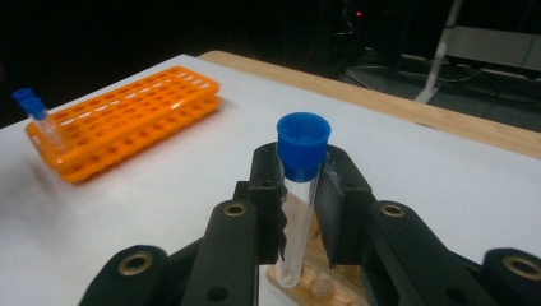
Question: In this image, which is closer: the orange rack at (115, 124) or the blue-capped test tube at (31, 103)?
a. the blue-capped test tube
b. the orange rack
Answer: a. the blue-capped test tube

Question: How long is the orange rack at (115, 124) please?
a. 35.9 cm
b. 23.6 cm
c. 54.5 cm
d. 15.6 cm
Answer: b. 23.6 cm

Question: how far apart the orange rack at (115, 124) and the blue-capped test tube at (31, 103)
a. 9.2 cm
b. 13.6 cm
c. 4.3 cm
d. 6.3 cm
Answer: a. 9.2 cm

